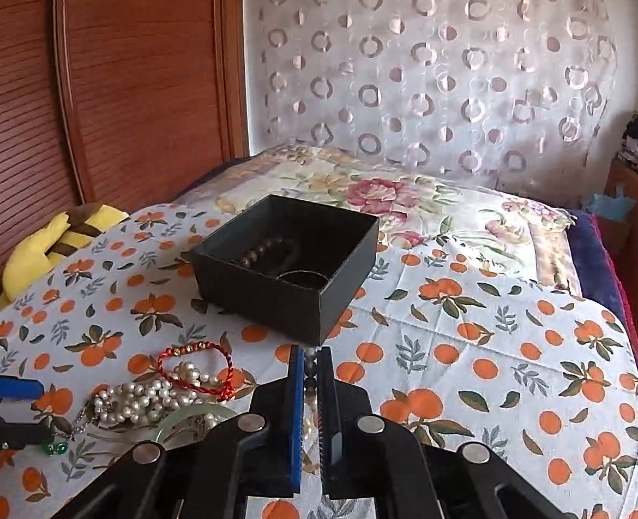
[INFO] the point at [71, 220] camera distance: 21.3 inches.
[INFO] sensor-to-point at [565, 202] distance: 66.0 inches.
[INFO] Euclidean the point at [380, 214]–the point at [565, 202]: 59.4 inches.
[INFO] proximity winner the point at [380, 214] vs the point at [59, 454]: The point at [59, 454].
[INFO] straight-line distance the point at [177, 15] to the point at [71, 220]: 34.1 inches.
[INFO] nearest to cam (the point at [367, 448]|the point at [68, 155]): The point at [367, 448].
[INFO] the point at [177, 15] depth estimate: 34.8 inches.
